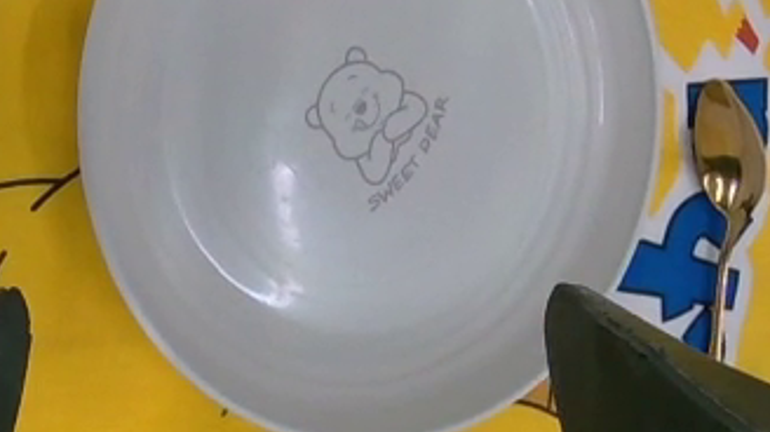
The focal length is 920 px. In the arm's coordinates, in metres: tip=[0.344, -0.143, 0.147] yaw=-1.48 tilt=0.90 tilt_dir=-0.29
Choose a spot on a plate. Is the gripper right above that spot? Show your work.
Plate: at (360, 99)
Where the gripper would land: (122, 247)
Error right in the picture ≈ 0.081 m
Error up in the picture ≈ 0.041 m
Picture right, in the arm's axes = (cos(yaw), sin(yaw)) = (cos(-1.48), sin(-1.48)) = (0.091, -0.996)
Picture up, in the arm's axes = (-sin(yaw), cos(yaw)) = (0.996, 0.091)
Move = error right × picture right + error up × picture up = 0.081 × (0.091, -0.996) + 0.041 × (0.996, 0.091) = (0.048, -0.077) m
New position = tip + move = (0.344, -0.143) + (0.048, -0.077) = (0.392, -0.220) m
Length of the move = √(0.048² + (-0.077)²) = 0.091 m
Lined up (within 0.02 m)? 0.091 ≥ 0.02, so no
